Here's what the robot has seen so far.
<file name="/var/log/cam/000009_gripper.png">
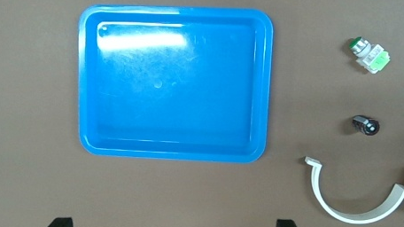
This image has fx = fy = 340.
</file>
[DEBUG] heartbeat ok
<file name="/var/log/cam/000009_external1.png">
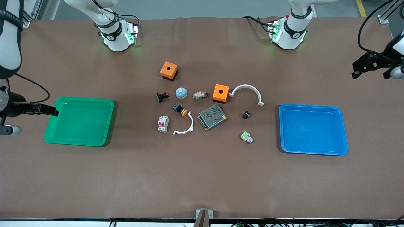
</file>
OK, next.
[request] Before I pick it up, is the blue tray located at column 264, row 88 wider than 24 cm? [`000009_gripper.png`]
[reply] Yes
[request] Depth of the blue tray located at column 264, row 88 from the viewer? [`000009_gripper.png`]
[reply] Estimated at 59.0 cm.
